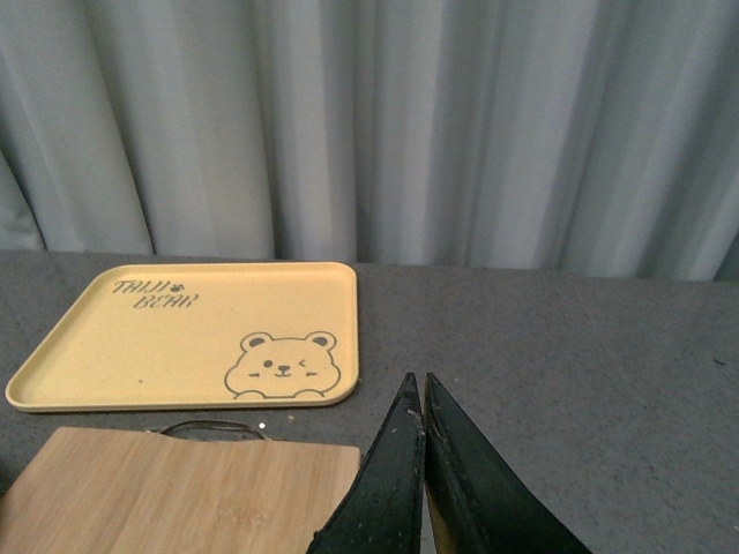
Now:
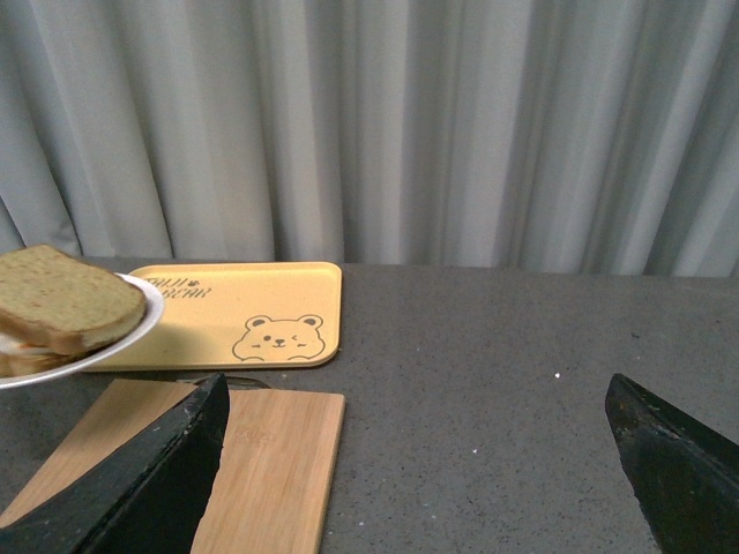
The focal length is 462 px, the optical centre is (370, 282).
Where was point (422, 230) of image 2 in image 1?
[449, 225]
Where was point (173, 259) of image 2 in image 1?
[154, 256]
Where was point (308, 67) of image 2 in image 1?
[319, 22]
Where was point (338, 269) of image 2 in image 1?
[352, 271]
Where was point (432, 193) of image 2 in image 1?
[463, 181]
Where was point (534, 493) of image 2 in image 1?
out of view
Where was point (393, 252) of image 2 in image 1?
[414, 250]
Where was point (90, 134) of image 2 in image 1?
[46, 105]
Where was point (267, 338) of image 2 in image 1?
[268, 364]
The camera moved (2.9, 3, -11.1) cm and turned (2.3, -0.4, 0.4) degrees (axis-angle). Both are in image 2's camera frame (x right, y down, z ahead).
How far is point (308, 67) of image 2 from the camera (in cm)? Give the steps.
Match in image 1: (319, 22)
Lens distortion: small
Without the rotation = (319, 22) rotated by (-2.3, 0.4, -0.4) degrees = (322, 46)
Parallax in y = 46 − 67 = -21 px
Pixels from centre = 46 − 282 = -236 px
Depth = (focal length × move down − pixels from centre × move ahead) / parallax = (462 × 3 − (-236) × (-11.1)) / (-21) = (1386 − 2619.6) / (-21) = -1233.6 / (-21) = 58.7 cm
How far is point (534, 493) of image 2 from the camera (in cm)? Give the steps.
Match in image 1: out of view, so can't triangulate
Estimated depth ≈ 37.2 cm
